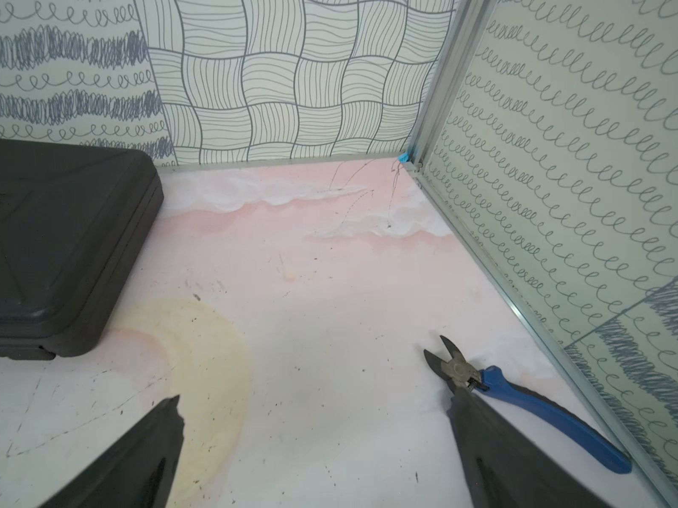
Q1. How far does the hand need to go straight ahead to be even with the black hard case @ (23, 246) (centimeters)?
A1. Around 11.6cm

Q2. Is the black hard case sitting left or right of the fingertips?
A2. Left

